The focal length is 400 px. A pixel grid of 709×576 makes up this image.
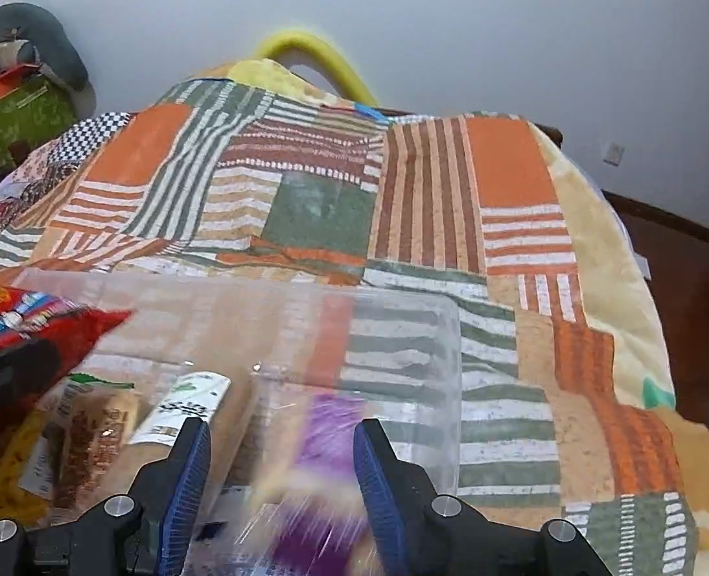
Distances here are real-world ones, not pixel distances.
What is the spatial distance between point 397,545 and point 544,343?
0.242m

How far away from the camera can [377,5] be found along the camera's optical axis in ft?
3.587

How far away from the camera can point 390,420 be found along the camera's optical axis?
202 millimetres

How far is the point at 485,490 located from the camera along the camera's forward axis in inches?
6.61

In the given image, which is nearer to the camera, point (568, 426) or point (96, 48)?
point (568, 426)

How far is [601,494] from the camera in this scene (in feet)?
0.516

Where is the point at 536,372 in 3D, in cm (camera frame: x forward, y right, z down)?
(25.5, 12.9, 5.4)

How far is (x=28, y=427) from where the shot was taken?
0.313 ft

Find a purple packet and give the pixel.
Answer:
(323, 487)

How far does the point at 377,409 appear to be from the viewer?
0.209 m

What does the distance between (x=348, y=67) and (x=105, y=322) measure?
4.529 ft

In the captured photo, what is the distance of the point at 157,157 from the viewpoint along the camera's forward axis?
1.646ft

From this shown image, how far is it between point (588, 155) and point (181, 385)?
171.9 centimetres

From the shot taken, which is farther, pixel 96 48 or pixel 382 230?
pixel 96 48

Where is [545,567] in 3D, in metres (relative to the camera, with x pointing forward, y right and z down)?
(0.058, 0.041, 0.051)

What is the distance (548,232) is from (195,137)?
481 millimetres

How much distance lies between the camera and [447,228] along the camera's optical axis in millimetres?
432
